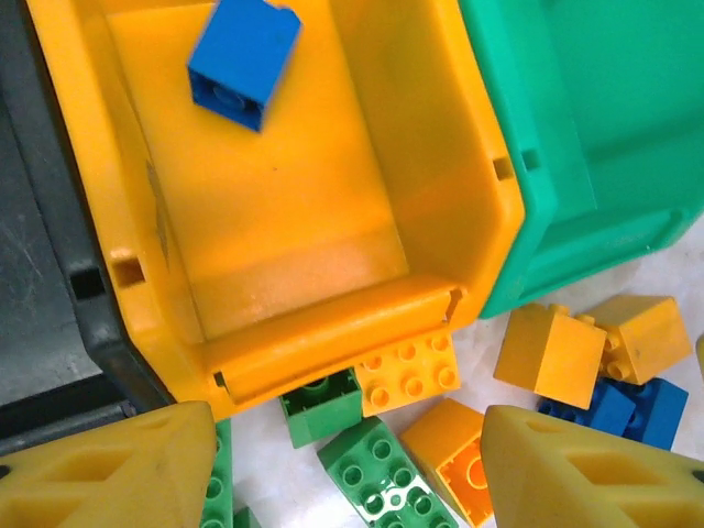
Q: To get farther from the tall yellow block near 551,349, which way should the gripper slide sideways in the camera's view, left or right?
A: left
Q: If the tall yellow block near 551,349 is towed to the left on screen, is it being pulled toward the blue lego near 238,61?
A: yes
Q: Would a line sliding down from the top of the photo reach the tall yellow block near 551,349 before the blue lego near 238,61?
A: no
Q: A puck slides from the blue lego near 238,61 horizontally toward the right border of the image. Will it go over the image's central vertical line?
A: yes
